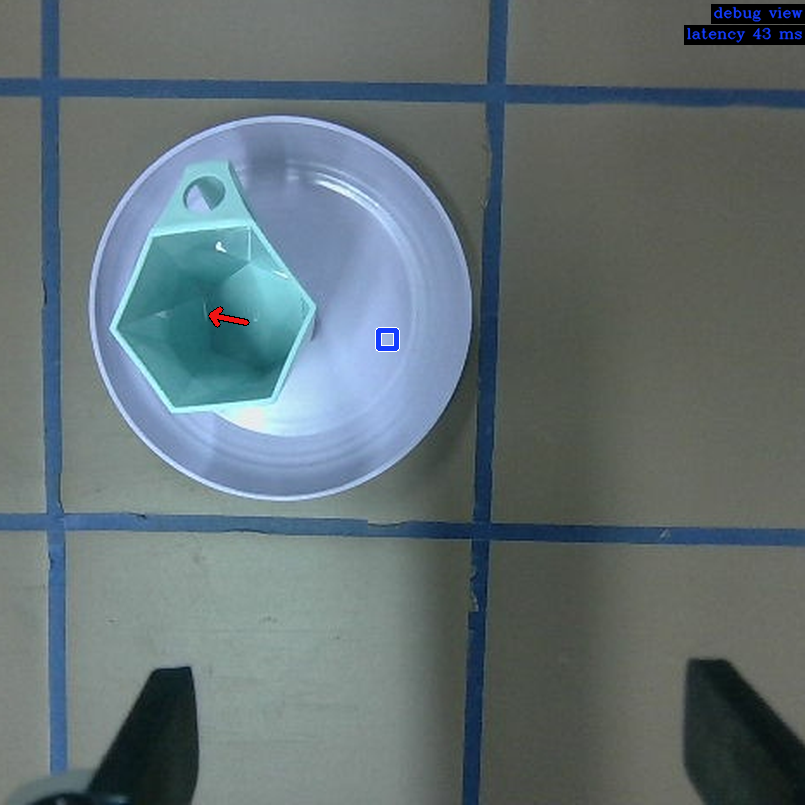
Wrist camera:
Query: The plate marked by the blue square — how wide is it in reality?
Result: 20.5 centimetres
